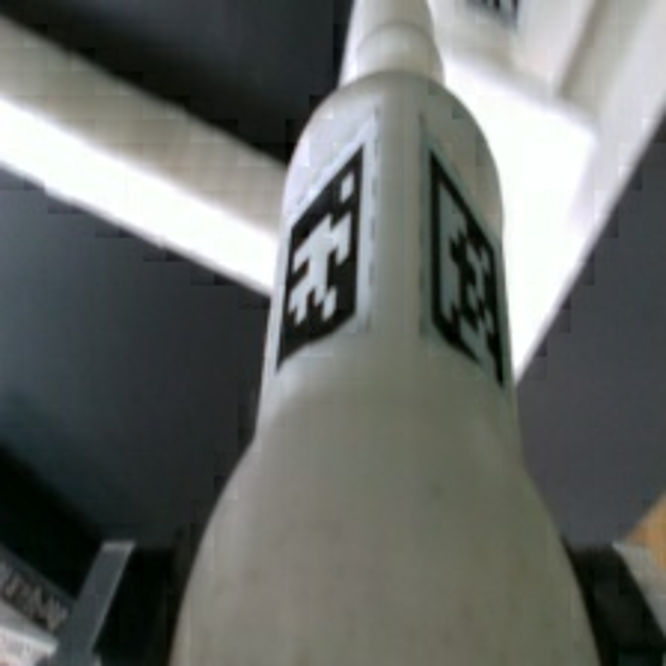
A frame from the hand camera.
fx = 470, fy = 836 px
[INFO] excess range of the point at (16, 616) relative to the point at (227, 408): 48 mm
[INFO] the point at (55, 438) to the point at (16, 616) dist: 92 mm
[INFO] the point at (10, 185)/the point at (55, 438) farther from lens: the point at (55, 438)
[INFO] the point at (613, 286) distance to camera: 237 mm
[INFO] the point at (167, 295) camera depth: 261 mm
[INFO] the point at (622, 471) observed depth: 295 mm
